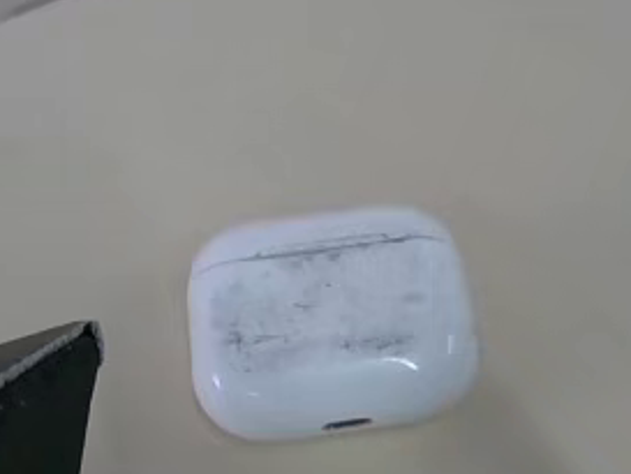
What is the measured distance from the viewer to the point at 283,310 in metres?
0.159

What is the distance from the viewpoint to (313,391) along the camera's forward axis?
152 mm

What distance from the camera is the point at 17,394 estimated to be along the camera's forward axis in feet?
0.252

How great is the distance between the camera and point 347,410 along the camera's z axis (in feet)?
0.506

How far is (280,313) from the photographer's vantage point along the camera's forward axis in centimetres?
15.8

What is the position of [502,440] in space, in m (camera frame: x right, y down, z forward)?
(0.032, 0.035, 0.154)

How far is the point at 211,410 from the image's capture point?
155 millimetres

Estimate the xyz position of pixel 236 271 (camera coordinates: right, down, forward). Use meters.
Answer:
(-0.014, 0.007, 0.166)

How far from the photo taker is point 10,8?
0.784 feet

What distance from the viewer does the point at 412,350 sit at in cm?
15.4

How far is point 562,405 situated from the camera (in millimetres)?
157

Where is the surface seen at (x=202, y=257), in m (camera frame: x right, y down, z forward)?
(-0.021, 0.004, 0.174)
